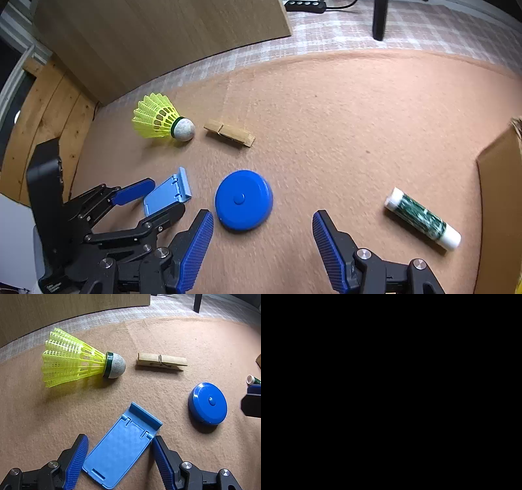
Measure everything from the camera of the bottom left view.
the light blue phone stand at [122, 450] width across: 1.4 in
nearest pick (the wooden clothespin at [161, 362], the round blue tape measure at [208, 404]): The round blue tape measure
the light blue phone stand at [122, 450] camera range: 4.6 in
